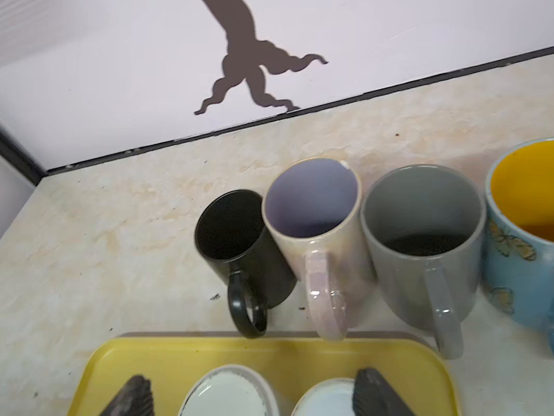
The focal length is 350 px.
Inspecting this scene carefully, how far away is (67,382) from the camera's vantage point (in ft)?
1.35

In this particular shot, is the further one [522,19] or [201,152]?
[201,152]

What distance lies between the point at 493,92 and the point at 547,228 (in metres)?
0.22

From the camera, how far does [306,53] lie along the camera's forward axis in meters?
0.54

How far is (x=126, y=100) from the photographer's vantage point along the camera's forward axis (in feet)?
2.09

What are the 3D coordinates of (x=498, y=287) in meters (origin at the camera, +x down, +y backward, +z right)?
(0.055, -0.280, 0.165)

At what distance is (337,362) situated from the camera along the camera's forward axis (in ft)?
1.06

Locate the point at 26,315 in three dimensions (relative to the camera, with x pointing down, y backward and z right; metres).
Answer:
(0.151, -0.507, -0.379)

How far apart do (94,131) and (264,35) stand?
41.1 cm

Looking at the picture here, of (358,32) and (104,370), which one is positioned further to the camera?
(358,32)

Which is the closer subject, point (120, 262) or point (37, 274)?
point (120, 262)

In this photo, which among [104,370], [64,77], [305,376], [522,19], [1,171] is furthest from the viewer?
[1,171]

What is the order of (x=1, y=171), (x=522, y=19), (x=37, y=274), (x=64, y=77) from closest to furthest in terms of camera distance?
(x=522, y=19) → (x=37, y=274) → (x=64, y=77) → (x=1, y=171)

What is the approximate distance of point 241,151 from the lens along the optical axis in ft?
1.84

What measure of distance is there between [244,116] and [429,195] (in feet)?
1.35

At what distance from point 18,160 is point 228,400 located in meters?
0.78

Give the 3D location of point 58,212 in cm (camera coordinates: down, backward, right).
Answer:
(0.8, -64.7, -42.6)

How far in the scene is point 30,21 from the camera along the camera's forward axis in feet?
1.80

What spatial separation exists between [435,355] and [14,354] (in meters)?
0.53

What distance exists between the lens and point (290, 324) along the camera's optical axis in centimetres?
36.5

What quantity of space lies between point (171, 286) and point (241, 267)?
169mm

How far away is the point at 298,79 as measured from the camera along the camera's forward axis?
0.57 metres

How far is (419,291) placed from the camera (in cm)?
26.6
